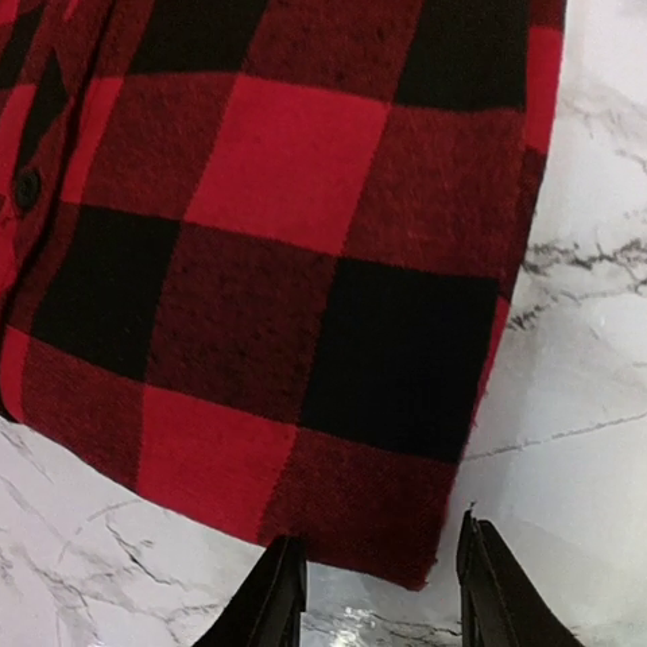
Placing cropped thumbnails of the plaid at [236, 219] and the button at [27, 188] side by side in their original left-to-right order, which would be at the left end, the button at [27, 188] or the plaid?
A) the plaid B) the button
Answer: B
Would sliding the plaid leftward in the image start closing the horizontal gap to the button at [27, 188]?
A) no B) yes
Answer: B
